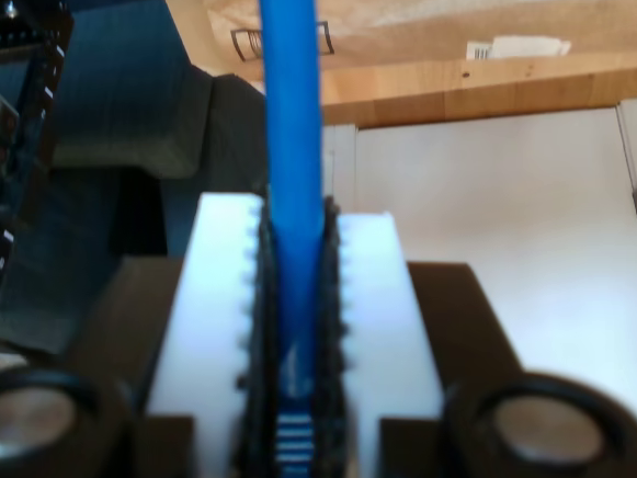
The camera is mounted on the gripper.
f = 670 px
camera depth of the point at (466, 211) ... 1.79 m.
estimated depth of the point at (366, 121) ... 2.00 m.
the point at (456, 213) → the point at (366, 121) length ... 0.42 m.
depth at the point at (207, 171) ... 1.11 m.
